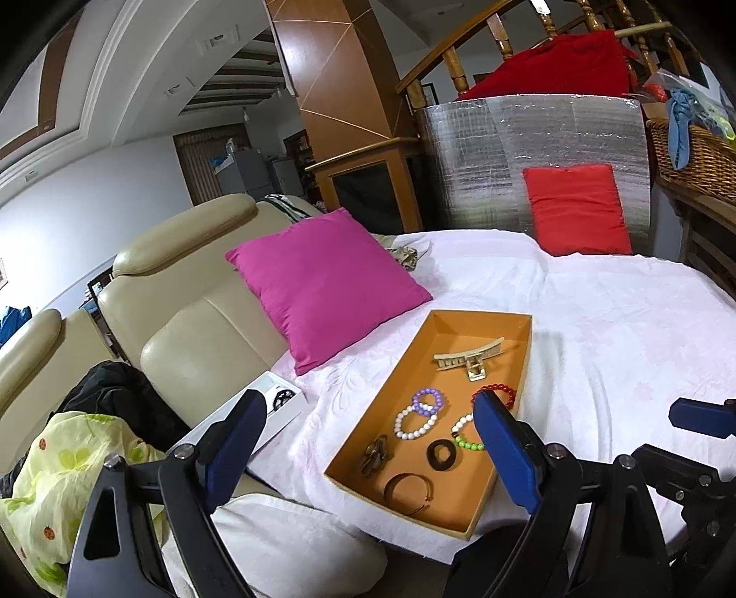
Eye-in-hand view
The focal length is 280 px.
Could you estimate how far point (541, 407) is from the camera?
34.6 centimetres
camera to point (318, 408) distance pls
49.2 centimetres
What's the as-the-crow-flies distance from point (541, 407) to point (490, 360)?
13.2 centimetres
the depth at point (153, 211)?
296.3 centimetres
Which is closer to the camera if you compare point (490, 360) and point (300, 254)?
Point (490, 360)
